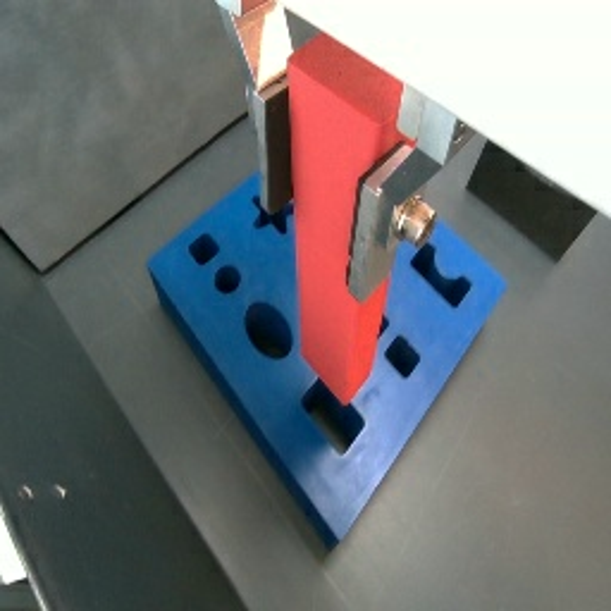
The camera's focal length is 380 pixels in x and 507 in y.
(1) what's the real distance the point at <418, 507> to the blue board at <263, 323>
(Unit: cm)
Solution: roughly 17.3 centimeters
(2) what's the real distance the point at <478, 101> to the point at <184, 101>
(Unit: cm)
Solution: roughly 42.3 centimeters
(3) what's the real distance the point at <48, 387> to the point at <292, 423>
(Unit: cm)
Solution: roughly 16.4 centimeters
(4) what's the real distance the point at <356, 468> to the point at <113, 540>
(Unit: cm)
Solution: roughly 15.4 centimeters
(5) Where along the depth axis is the blue board at <263, 323>, counting from the camera? (Unit: cm)
Solution: roughly 33.6 centimeters
